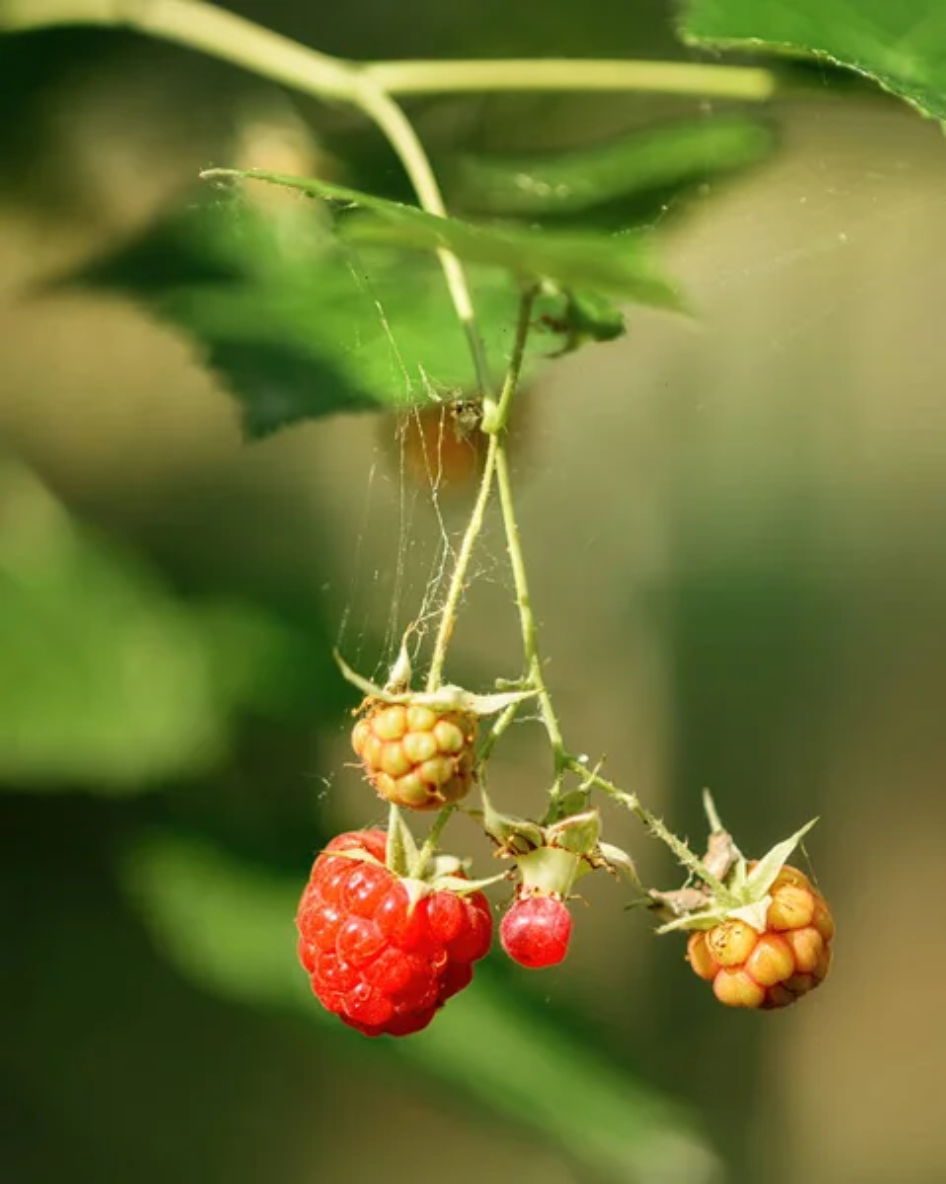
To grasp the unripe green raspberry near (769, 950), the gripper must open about 1.1 centimetres.
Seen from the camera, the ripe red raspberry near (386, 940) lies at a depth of 17.3 centimetres.
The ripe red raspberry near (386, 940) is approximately 1.5 centimetres in width.
